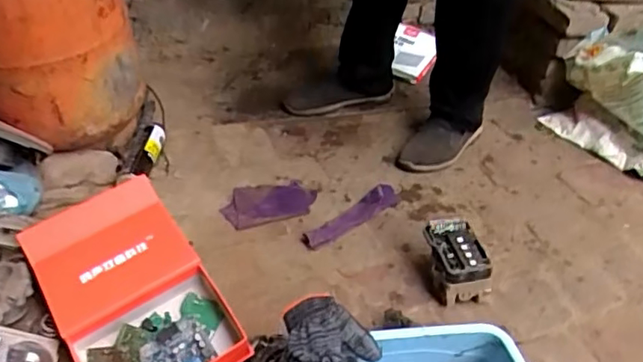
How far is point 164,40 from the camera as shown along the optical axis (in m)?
1.59

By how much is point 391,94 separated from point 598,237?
56.1 centimetres

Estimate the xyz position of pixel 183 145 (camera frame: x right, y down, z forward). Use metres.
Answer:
(-0.302, -0.078, 1.309)

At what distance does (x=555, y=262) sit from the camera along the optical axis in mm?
1075

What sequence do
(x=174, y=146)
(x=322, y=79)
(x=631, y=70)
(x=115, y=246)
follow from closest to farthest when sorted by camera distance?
(x=115, y=246), (x=631, y=70), (x=174, y=146), (x=322, y=79)

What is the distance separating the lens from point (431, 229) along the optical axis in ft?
3.31

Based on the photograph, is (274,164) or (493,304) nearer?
(493,304)

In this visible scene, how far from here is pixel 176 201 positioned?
1140 mm

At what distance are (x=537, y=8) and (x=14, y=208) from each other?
1.09m

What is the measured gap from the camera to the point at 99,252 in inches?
35.56

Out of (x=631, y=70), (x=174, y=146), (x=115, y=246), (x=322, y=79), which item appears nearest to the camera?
(x=115, y=246)

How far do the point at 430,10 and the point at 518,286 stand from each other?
0.87m

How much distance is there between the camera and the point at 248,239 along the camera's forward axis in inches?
43.36

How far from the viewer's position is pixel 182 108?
57.44 inches

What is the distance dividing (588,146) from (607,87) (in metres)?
0.14

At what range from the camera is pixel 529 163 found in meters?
1.28

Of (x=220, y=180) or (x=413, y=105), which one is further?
(x=413, y=105)

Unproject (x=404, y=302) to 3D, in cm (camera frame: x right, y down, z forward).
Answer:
(13.7, 20.1, 99.1)

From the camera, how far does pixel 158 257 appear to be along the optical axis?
0.89 meters

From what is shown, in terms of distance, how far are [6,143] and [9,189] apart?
0.12 meters

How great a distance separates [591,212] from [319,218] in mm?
539

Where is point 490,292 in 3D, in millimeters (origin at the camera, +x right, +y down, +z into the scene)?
(280, 184, 990)

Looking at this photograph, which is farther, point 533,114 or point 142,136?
point 533,114
